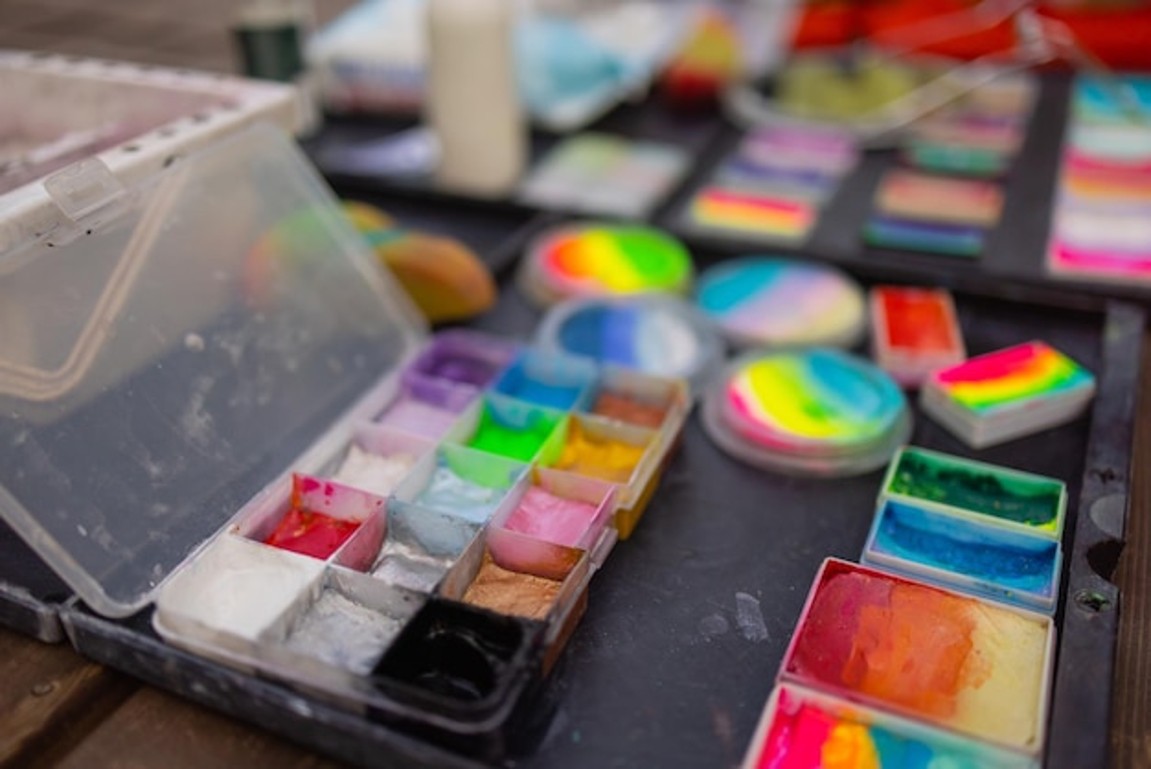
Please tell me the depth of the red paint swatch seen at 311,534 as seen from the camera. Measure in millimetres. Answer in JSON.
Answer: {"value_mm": 396}
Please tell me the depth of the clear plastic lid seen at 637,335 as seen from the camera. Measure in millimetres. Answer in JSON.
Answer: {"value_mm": 479}
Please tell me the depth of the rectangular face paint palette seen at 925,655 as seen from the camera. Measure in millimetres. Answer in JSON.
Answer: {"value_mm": 362}
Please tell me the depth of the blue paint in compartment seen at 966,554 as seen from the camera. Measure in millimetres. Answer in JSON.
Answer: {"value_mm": 394}
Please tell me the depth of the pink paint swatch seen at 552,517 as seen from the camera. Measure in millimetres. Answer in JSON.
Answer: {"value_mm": 400}
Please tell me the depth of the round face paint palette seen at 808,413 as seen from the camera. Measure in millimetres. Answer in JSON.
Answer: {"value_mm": 443}
